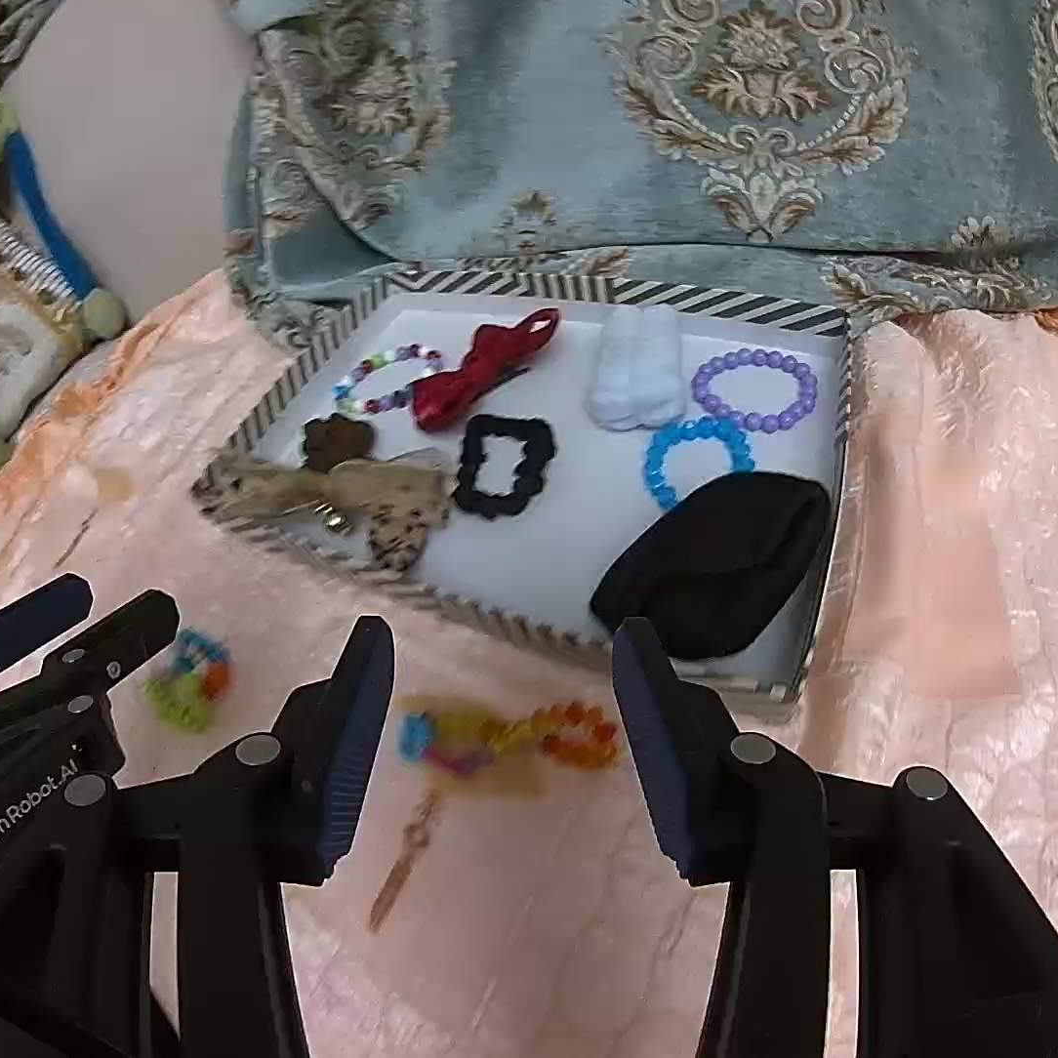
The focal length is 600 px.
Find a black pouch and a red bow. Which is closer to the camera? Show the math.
Black pouch: at (713, 561), depth ≈ 21.1 cm
Red bow: at (478, 371), depth ≈ 35.1 cm
Compare the depths: 21.1 < 35.1
Answer: black pouch
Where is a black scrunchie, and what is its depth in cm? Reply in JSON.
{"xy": [503, 465], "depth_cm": 32.3}
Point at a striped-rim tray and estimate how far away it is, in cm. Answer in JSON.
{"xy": [538, 631], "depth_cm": 22.1}
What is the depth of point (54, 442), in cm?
47.8
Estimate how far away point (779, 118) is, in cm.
31.6
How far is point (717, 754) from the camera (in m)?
0.07
